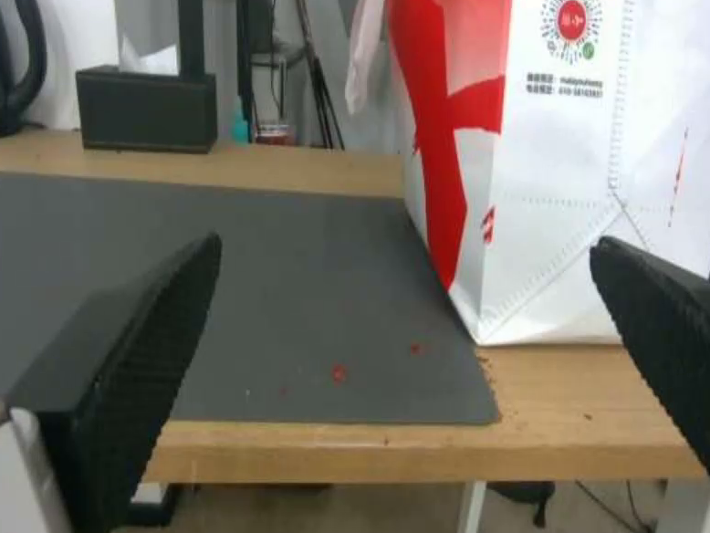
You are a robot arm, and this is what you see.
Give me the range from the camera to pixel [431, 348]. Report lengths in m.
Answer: The camera is separated from pixel [431, 348] by 0.347 meters.
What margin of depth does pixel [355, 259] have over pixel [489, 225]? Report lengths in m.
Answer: Relative to pixel [489, 225], pixel [355, 259] is further back by 0.142 meters.
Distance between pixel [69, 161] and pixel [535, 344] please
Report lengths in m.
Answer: Taking depth into account, pixel [69, 161] and pixel [535, 344] are 0.681 meters apart.
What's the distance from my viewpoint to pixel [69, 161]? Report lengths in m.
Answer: In this image, the depth of pixel [69, 161] is roughly 0.680 meters.
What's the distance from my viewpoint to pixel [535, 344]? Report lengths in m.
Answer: The depth of pixel [535, 344] is 0.361 meters.
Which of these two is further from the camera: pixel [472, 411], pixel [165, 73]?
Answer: Seen from the camera, of pixel [472, 411] and pixel [165, 73] the further one is pixel [165, 73].
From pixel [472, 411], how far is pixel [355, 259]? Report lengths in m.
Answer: A string stretched from pixel [472, 411] to pixel [355, 259] would measure 0.212 meters.
